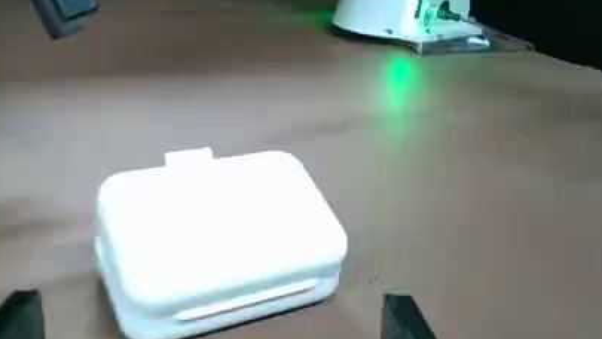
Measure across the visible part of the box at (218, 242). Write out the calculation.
True size ≈ 8.9 cm
Opposite edges: (193, 150), (241, 322)
Size in the image = √((241 - 193)² + (322 - 150)²) = 179 px
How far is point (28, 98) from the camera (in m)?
0.51
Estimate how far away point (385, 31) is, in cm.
75.4
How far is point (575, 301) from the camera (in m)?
0.29
